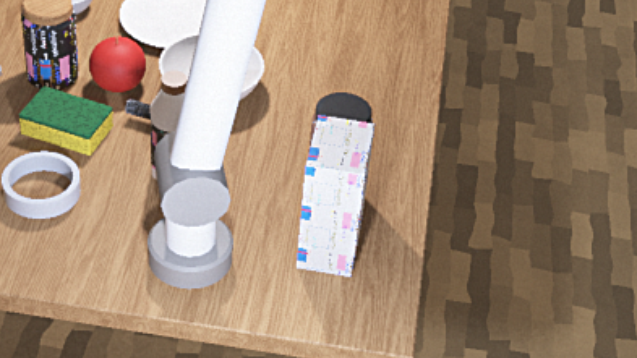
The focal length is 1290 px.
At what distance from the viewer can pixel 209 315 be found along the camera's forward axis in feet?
4.676

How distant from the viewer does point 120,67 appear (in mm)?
1645

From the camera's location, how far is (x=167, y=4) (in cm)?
183.8

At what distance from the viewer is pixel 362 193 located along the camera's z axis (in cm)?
139.2

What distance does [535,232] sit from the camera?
95.57 inches

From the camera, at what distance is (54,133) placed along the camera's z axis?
1.594 meters

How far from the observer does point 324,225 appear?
1434 millimetres

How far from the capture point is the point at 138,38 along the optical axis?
175.4 cm

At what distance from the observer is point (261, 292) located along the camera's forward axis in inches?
57.30
